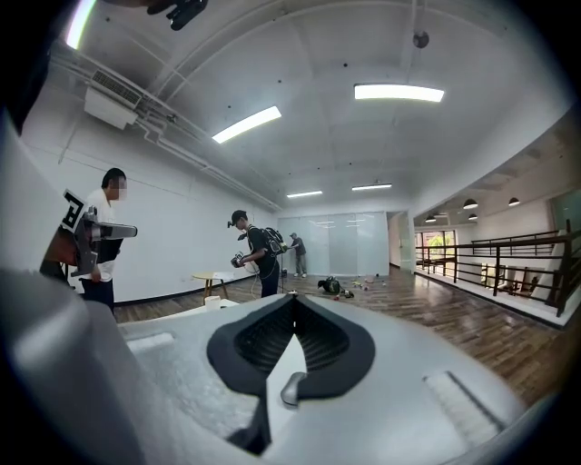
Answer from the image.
distance camera pixel <277, 276>
I need it in m.
1.60 m
distance camera pixel <231, 216>
I need it in m.
3.55 m
distance camera pixel <376, 138>
I need it in m.
2.59 m
distance camera pixel <382, 310>
I need it in m.
1.81 m
distance camera pixel <307, 176>
I need it in m.
4.48 m
distance camera pixel <199, 285>
I need it in m.
2.55 m
depth from camera for pixel <304, 155>
I need it in m.
3.44 m
dist pixel <376, 138> to pixel <307, 176> (m)?
2.43 m
